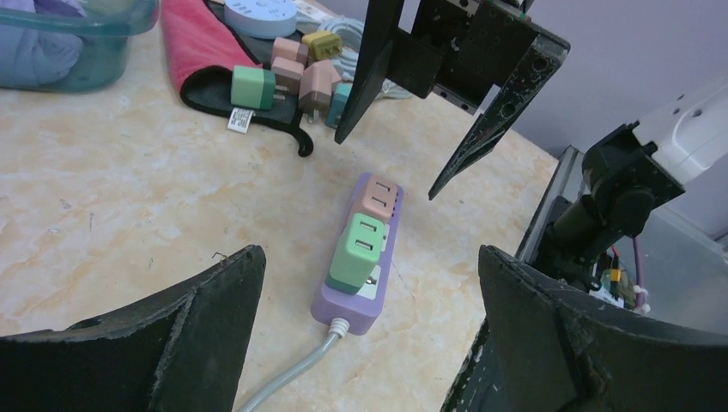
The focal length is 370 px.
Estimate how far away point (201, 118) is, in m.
0.39
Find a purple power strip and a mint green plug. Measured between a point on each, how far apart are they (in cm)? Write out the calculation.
Purple power strip: pixel (354, 308), depth ≈ 26.9 cm
Mint green plug: pixel (357, 252), depth ≈ 24.5 cm
Gap across the image ≈ 4.4 cm
Depth gap = 26.9 − 24.5 = 2.4 cm
Straight-line distance = √(gap across the image² + depth gap²) = √(4.4² + 2.4²) = 5.0 cm
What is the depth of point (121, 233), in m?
0.28
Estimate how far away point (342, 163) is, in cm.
42.6
